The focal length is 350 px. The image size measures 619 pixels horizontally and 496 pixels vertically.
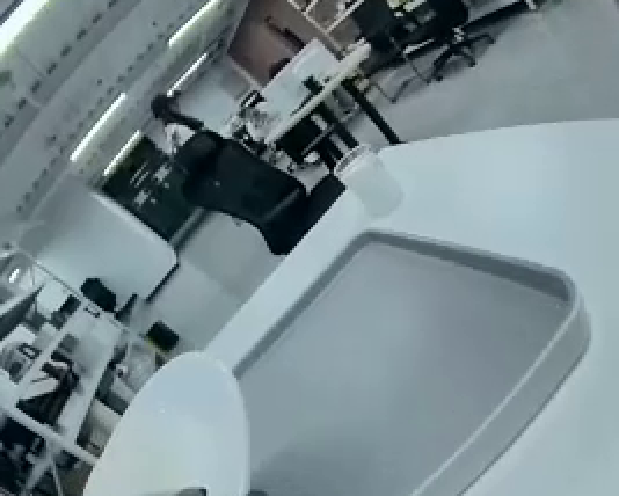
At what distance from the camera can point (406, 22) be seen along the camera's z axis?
9.647 feet

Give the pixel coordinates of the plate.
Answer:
(179, 434)

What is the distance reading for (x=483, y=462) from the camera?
0.142m

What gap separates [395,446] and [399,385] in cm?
3.9

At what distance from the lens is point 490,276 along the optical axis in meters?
0.210

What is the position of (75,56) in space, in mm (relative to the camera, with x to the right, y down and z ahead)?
(-2036, -1904, 2713)

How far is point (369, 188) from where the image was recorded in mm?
402

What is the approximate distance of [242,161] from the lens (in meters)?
1.639

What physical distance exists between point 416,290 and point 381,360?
0.191 ft

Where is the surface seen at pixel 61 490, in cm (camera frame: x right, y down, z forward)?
(-114.3, 111.6, 111.2)

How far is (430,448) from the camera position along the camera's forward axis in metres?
0.151

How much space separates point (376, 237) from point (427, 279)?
92mm

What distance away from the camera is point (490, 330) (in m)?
0.182

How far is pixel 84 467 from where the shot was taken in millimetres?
1207

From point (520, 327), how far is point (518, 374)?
0.026 meters
